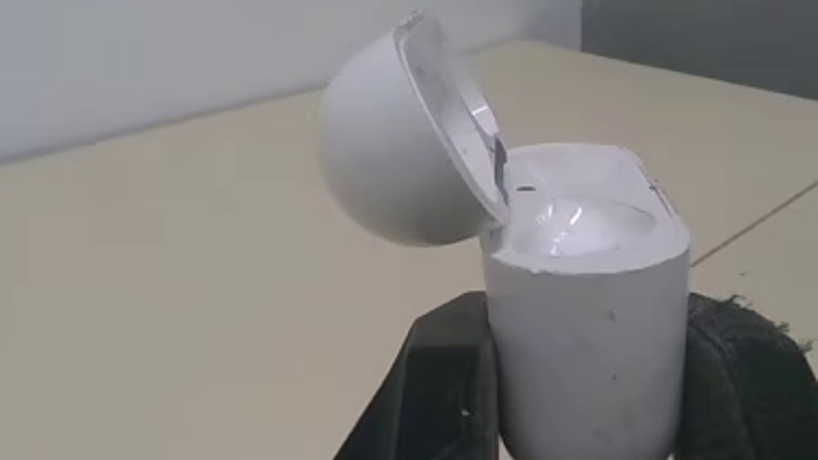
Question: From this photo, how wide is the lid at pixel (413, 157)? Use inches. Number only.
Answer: 0.7

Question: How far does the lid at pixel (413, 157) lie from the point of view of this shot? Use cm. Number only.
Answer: 7.7

